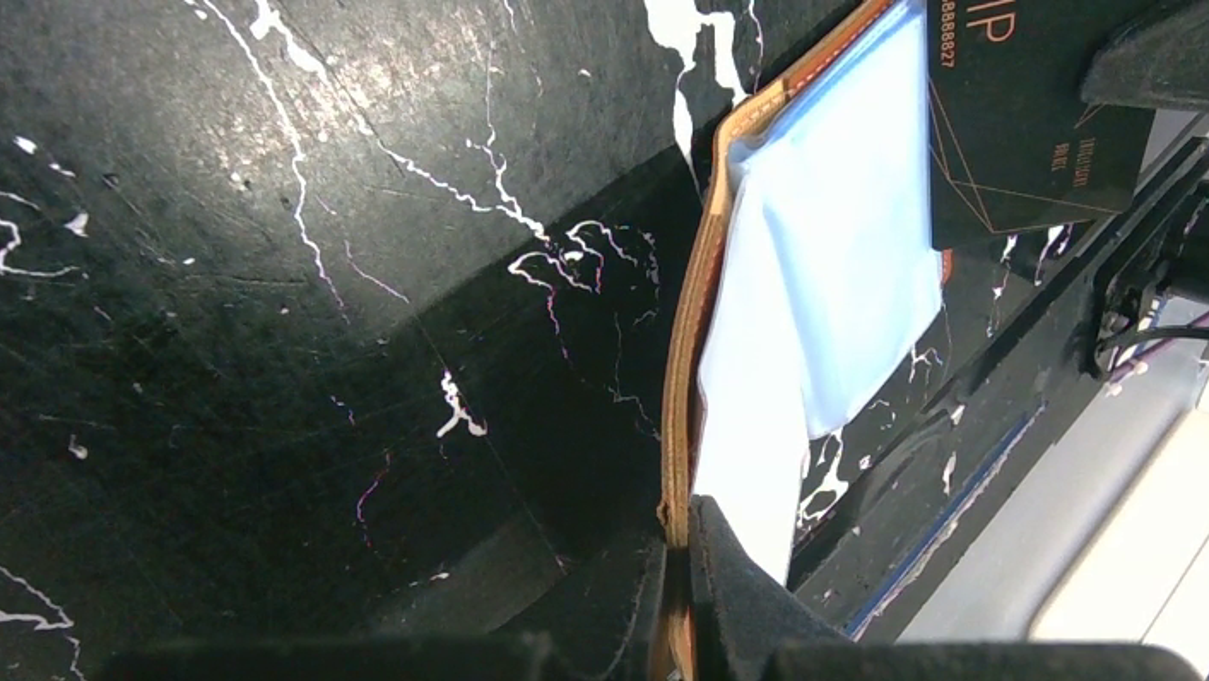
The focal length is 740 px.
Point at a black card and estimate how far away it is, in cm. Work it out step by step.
Location: (1035, 153)
Edges: (931, 124), (1151, 124)
Span in pixels = 1151 - 931 = 220 px
Real span ≈ 5.2 cm
Depth = focal length * real span / span in pixels = 740 * 5.2 / 220 = 17.5 cm
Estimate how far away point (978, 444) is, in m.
0.354
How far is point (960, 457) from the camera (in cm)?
34.4
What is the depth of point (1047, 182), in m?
0.193
